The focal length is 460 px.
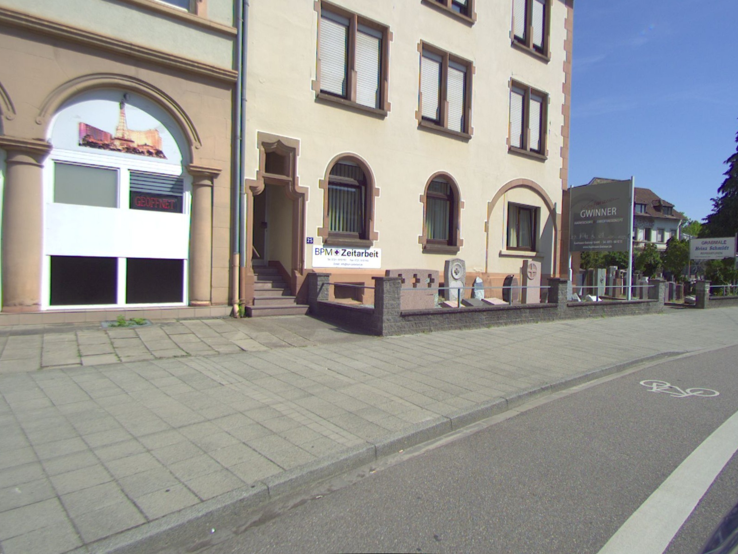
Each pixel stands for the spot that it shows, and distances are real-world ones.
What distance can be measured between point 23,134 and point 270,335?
5.27 meters

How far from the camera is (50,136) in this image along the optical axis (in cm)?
810

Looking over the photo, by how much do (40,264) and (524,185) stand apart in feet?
43.6

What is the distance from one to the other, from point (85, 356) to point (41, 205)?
3484mm

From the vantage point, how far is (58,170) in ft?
27.0

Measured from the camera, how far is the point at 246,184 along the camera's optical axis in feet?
38.4

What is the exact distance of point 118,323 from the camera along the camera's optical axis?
26.7 feet

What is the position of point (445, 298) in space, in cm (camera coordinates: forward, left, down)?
(1151, -194, 52)

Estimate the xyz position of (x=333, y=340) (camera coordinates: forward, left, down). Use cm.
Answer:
(768, 58, 103)

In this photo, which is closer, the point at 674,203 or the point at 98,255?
the point at 98,255

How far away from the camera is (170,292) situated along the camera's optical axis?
29.9ft

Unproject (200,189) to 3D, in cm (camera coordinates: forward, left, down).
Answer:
(935, 338, -170)

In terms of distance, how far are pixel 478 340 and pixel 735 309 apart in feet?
46.7

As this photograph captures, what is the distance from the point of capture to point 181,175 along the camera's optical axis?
30.1ft

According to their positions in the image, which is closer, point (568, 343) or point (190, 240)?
point (568, 343)

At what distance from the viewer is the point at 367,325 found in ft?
26.7

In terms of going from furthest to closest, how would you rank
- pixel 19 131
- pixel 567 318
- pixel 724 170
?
1. pixel 724 170
2. pixel 567 318
3. pixel 19 131

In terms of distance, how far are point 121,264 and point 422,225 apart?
7912mm

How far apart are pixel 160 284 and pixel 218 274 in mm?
1095

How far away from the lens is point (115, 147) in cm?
865

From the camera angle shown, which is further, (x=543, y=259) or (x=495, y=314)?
(x=543, y=259)

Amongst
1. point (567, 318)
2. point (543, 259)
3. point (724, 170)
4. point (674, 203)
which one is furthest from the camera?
point (674, 203)

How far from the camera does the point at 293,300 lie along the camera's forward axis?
33.3 ft
